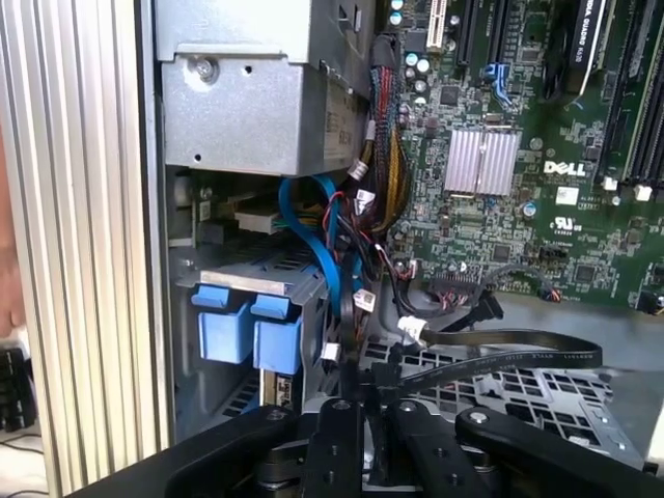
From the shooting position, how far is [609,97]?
25.6 centimetres

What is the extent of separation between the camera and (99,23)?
349 millimetres

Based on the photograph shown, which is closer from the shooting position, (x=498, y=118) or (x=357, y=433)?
(x=357, y=433)

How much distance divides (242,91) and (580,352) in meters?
0.177

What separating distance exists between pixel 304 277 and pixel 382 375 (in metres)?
0.078

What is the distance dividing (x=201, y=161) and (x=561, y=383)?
0.292 meters

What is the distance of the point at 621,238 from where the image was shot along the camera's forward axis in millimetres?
276

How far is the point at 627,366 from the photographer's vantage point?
30.7 centimetres

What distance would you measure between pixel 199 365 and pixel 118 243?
21.2 cm

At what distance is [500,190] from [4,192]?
0.542 m

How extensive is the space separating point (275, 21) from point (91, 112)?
29.6 cm

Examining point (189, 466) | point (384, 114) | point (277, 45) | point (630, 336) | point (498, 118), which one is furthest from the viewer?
point (630, 336)

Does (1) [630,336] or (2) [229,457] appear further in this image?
(1) [630,336]

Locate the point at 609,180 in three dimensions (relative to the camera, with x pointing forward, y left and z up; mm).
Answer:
(252, -172, 46)

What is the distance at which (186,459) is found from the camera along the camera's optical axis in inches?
3.46

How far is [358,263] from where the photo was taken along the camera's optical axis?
10.00 inches

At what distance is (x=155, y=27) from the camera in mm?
165

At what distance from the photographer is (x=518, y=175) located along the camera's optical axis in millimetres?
280

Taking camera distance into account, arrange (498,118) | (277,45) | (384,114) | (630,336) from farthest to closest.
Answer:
(630,336) → (498,118) → (384,114) → (277,45)

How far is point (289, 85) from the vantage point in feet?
0.527

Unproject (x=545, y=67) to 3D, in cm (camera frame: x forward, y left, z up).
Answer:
(24.1, -12.6, 11.0)

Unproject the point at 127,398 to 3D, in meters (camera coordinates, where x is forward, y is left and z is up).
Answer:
(0.442, 0.223, -0.158)

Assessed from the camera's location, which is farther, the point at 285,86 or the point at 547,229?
the point at 547,229
